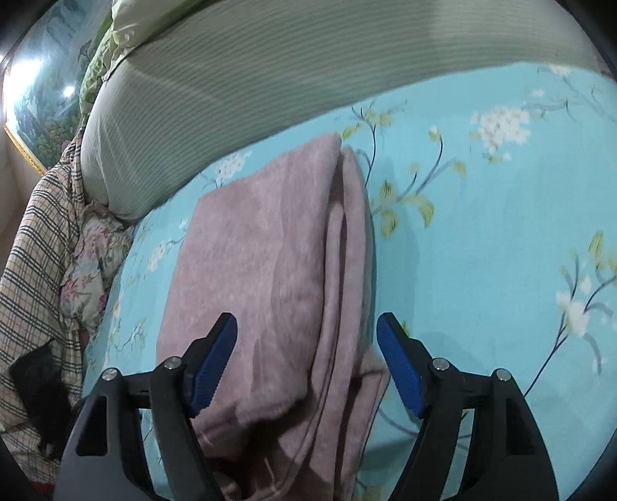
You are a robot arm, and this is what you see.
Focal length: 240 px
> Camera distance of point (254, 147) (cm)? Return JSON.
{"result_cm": 37.7}
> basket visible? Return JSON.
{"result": false}
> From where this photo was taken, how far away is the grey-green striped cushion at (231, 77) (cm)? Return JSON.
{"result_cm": 28.8}
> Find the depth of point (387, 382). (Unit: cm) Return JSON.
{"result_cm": 12.7}
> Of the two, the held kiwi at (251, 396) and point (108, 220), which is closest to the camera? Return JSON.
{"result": null}
